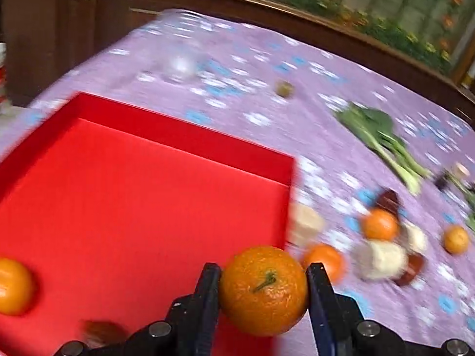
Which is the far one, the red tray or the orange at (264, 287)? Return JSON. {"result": "red tray"}
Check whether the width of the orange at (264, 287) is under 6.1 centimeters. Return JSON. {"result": true}
